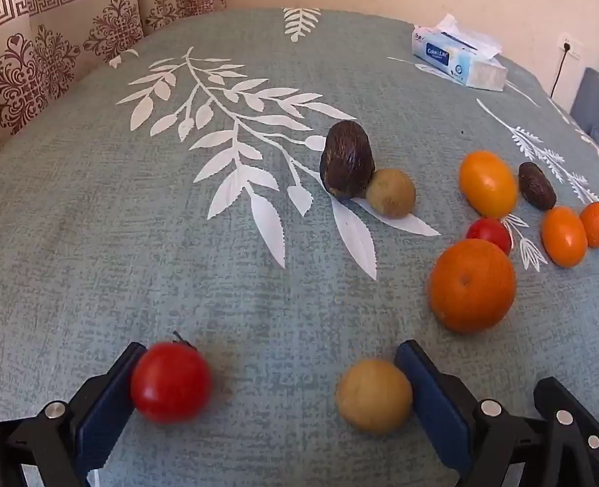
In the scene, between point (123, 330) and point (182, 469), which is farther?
point (123, 330)

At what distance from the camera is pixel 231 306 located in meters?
0.12

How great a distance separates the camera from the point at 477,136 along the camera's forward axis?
0.784 feet

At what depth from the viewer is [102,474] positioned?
7.1 cm

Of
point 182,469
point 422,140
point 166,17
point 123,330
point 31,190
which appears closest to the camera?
point 182,469

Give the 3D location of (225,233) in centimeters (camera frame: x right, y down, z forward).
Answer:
(-3.7, -0.5, 14.8)

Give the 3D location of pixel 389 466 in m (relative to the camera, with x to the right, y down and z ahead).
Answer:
(0.035, 0.080, 0.086)

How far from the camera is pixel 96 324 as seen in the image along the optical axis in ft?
0.35

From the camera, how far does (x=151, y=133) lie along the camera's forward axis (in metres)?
0.20

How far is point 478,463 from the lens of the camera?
0.05 metres

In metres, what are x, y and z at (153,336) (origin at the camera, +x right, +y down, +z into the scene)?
(-0.059, 0.038, 0.110)

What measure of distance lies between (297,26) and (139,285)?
1.517 feet

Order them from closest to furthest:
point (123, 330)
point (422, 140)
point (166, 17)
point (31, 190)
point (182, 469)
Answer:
1. point (182, 469)
2. point (123, 330)
3. point (31, 190)
4. point (422, 140)
5. point (166, 17)

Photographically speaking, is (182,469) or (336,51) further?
(336,51)

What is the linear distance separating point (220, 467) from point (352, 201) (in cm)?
14.5

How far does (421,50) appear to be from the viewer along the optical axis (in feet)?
1.20

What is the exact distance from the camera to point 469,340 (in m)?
0.12

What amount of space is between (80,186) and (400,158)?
0.710ft

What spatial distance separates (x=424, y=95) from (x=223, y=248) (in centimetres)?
26.8

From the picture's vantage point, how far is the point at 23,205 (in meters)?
0.14

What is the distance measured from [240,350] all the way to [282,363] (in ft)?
0.06

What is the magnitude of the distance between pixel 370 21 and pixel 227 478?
606 mm

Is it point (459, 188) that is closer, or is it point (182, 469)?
point (182, 469)
